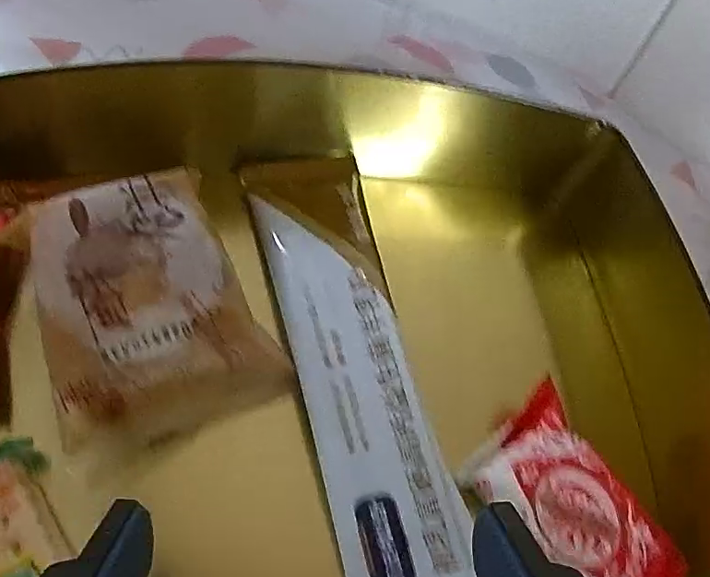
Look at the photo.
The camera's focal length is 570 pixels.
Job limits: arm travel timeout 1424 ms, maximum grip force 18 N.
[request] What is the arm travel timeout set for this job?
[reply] The arm travel timeout is 1424 ms.
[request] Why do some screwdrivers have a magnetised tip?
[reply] A magnetised tip holds steel screws in place so they don't fall off while being positioned.
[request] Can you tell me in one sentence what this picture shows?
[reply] A shiny gold-coloured container holds several wrapped packets, including a long white one, a beige one and a red and white one, with dark gripper tips at the bottom edge.
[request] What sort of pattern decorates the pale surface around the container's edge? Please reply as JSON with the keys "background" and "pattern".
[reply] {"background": "white", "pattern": "scattered pink and grey shapes"}
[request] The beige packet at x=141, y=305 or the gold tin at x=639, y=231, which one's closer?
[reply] That would be the beige packet.
